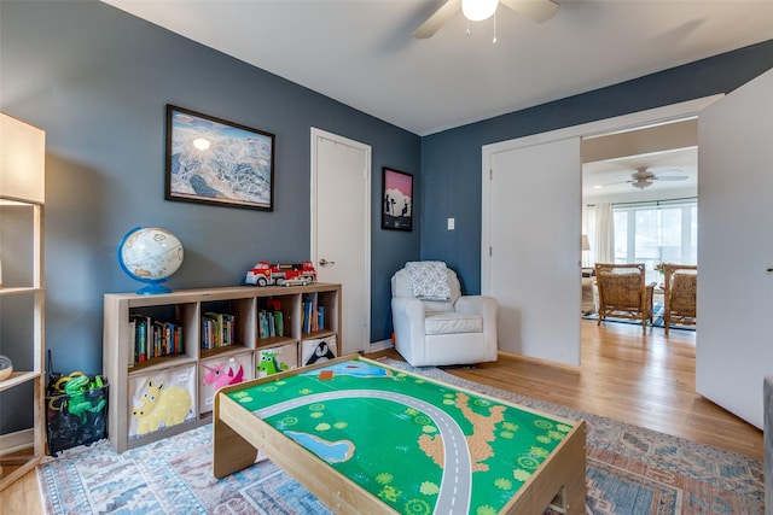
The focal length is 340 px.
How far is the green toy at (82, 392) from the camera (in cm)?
169.9
